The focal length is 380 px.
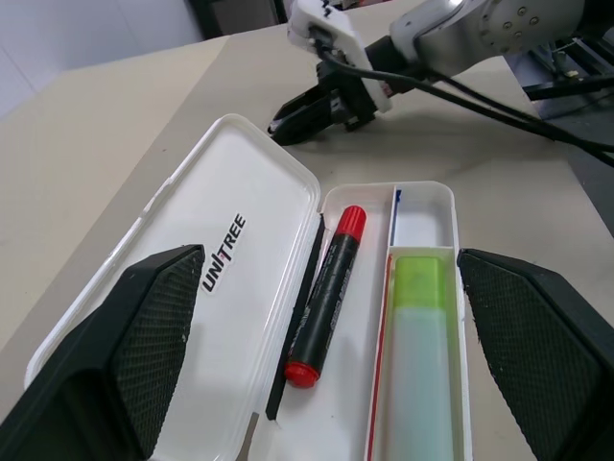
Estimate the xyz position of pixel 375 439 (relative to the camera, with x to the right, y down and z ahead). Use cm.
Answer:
(3.0, 8.9, 16.1)

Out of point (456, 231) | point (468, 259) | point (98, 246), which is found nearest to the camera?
point (468, 259)

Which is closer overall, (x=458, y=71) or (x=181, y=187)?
(x=181, y=187)

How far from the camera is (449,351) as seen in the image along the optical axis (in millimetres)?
182

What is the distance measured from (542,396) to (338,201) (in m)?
0.227

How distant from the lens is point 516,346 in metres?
0.076

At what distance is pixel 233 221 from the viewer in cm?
22.1

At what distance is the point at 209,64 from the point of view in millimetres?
633

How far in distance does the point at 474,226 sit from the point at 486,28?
0.146 metres

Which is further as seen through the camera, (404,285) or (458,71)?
(458,71)

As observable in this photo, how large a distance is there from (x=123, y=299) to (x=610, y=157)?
0.313 metres

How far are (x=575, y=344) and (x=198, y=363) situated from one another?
0.148 meters

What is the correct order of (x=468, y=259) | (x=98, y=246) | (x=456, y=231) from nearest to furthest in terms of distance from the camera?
(x=468, y=259), (x=456, y=231), (x=98, y=246)

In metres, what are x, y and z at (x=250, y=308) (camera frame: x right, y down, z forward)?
(-0.029, 0.041, 0.201)

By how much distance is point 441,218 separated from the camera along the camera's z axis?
0.248 m

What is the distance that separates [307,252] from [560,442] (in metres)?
0.192

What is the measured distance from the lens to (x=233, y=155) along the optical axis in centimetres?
24.7

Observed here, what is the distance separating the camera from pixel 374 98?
31.8cm

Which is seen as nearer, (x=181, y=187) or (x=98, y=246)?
(x=181, y=187)

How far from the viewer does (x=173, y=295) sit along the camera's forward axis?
0.081m

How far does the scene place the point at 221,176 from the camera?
23.0 cm

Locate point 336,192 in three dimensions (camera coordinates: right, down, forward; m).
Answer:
(0.023, -0.030, 0.288)

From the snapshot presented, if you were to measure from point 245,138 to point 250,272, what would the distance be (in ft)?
0.330
